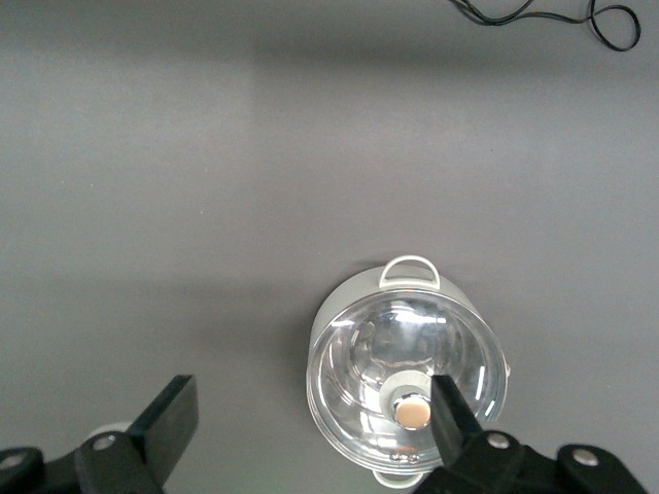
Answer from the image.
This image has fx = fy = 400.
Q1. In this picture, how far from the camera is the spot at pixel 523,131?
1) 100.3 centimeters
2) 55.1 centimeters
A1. 2)

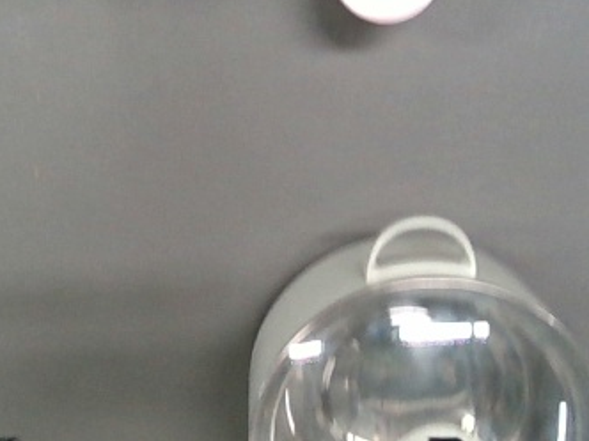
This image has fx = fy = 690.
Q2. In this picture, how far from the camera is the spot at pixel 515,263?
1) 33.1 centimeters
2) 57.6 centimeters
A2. 2)

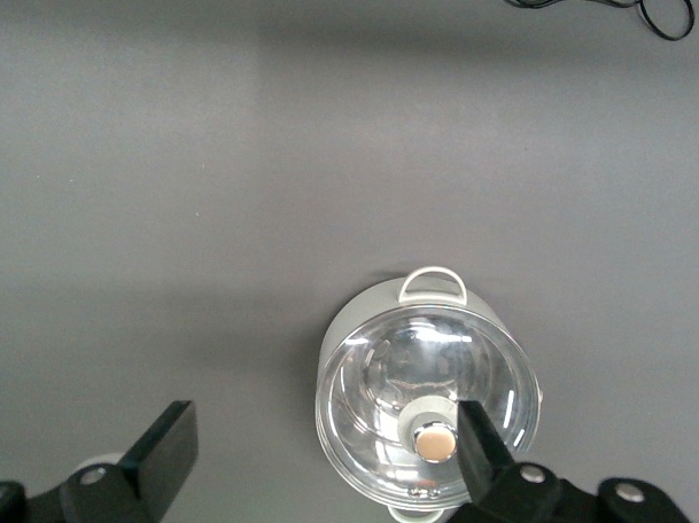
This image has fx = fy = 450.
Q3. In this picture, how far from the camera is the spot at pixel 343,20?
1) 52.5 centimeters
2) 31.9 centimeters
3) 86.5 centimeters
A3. 1)

